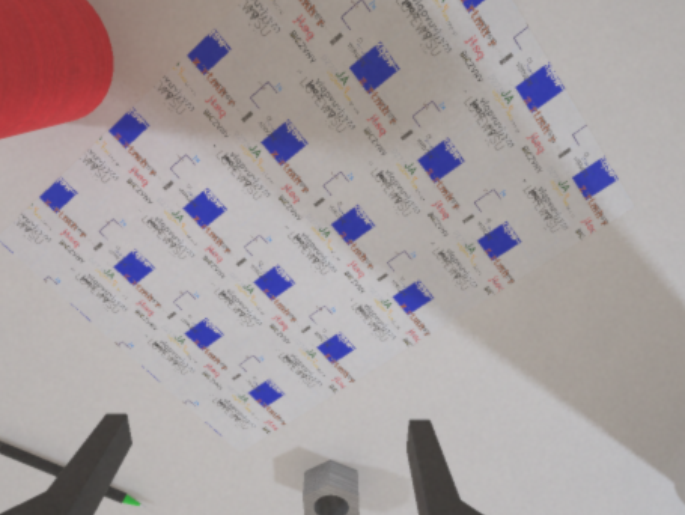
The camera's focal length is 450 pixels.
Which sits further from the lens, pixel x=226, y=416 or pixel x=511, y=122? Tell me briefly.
It's pixel x=226, y=416.
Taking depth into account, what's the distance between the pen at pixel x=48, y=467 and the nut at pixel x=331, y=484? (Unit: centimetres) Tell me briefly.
roughly 20.4 cm
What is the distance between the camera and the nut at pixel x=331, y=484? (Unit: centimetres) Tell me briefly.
Close to 31.4 cm.
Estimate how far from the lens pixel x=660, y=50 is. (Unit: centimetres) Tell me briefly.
Depth: 22.0 cm.
